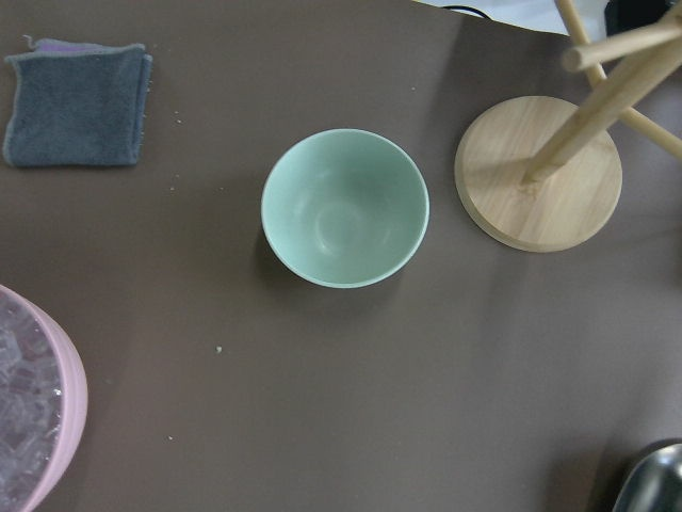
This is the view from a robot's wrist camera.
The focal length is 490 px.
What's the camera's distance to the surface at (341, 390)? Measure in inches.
Roughly 16.5 in.

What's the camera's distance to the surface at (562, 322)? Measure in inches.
Roughly 16.8 in.

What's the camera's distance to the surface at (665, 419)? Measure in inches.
Roughly 16.1 in.

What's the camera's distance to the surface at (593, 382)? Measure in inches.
Roughly 16.4 in.

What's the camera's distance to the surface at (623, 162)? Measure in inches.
Roughly 18.1 in.

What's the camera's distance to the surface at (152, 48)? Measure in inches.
Roughly 19.3 in.

